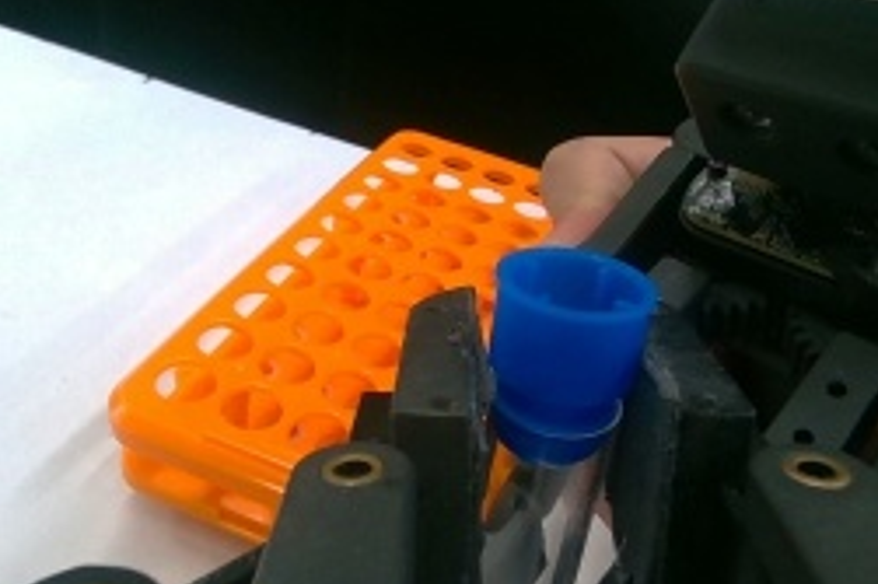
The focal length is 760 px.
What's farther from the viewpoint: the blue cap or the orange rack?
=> the orange rack
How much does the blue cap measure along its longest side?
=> approx. 1.1 inches
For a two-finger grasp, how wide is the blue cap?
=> approx. 0.7 inches
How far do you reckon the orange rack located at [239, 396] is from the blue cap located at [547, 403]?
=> approx. 6.4 inches
